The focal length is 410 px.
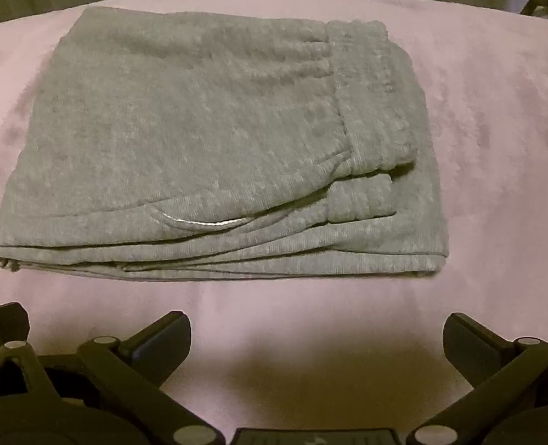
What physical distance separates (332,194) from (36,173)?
0.22 meters

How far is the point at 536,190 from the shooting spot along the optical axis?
0.30m

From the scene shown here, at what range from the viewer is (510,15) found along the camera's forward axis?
471 millimetres

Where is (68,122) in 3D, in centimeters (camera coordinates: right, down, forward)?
(-16.6, -7.9, 29.3)

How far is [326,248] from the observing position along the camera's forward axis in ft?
0.86

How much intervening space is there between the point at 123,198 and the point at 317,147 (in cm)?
13.0

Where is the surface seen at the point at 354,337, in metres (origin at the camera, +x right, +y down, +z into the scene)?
(0.051, 0.075, 0.254)

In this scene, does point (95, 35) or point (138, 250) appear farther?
point (95, 35)

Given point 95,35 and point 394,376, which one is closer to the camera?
point 394,376

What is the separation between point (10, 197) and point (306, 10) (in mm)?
386

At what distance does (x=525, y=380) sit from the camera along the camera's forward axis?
0.07 metres

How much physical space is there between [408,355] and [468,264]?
83 millimetres

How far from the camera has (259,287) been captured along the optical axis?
0.27 metres

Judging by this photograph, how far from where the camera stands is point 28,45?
436 mm

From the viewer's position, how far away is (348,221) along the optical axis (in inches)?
10.32

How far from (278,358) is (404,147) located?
15.7 centimetres

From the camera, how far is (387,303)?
26.4 centimetres

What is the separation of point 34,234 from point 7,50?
0.36 m

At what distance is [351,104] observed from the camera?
267mm

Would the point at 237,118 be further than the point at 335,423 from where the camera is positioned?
Yes

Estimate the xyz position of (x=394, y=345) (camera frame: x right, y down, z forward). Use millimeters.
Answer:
(76, 80, 249)
